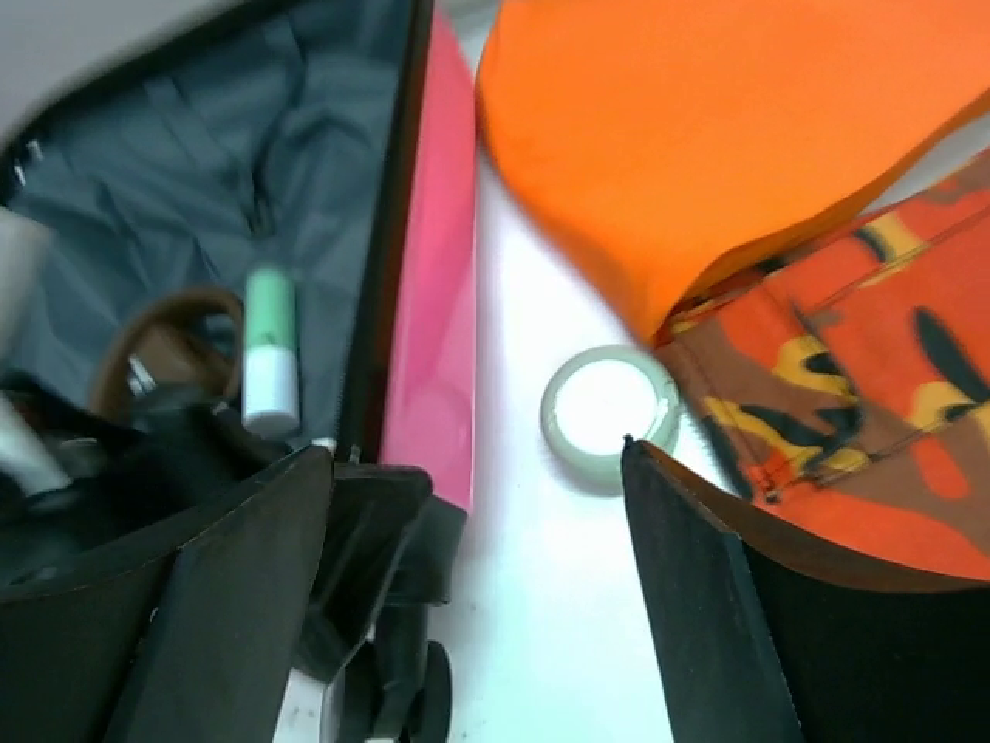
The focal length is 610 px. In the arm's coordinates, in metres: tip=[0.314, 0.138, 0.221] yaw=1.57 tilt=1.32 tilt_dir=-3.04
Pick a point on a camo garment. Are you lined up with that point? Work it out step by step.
Camo garment: pixel (832, 367)
Spot straight below the gripper: (617, 554)
Offset right in the image ≈ 0.110 m
Offset up in the image ≈ 0.074 m
Image right, in the arm's axes = (cos(yaw), sin(yaw)) = (cos(1.57), sin(1.57)) = (0.001, 1.000)
Image up, in the arm's axes = (-sin(yaw), cos(yaw)) = (-1.000, 0.001)
Move = offset right × image right + offset up × image up = 0.110 × (0.001, 1.000) + 0.074 × (-1.000, 0.001) = (-0.074, 0.110) m
New position = tip + move = (0.314, 0.138) + (-0.074, 0.110) = (0.240, 0.248) m
Distance to move = √((-0.074)² + 0.110²) = 0.133 m
Lined up (within 0.02 m)? 0.133 ≥ 0.02, so no
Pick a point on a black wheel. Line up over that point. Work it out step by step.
Black wheel: pixel (348, 703)
Spot straight below the gripper: (617, 554)
Offset right in the image ≈ -0.096 m
Offset up in the image ≈ -0.062 m
Image right, in the arm's axes = (cos(yaw), sin(yaw)) = (cos(1.57), sin(1.57)) = (0.001, 1.000)
Image up, in the arm's axes = (-sin(yaw), cos(yaw)) = (-1.000, 0.001)
Move = offset right × image right + offset up × image up = -0.096 × (0.001, 1.000) + (-0.062) × (-1.000, 0.001) = (0.062, -0.096) m
New position = tip + move = (0.314, 0.138) + (0.062, -0.096) = (0.376, 0.042) m
Distance to move = √(0.062² + (-0.096)²) = 0.114 m
Already lined up (within 0.02 m)? 0.114 ≥ 0.02, so no
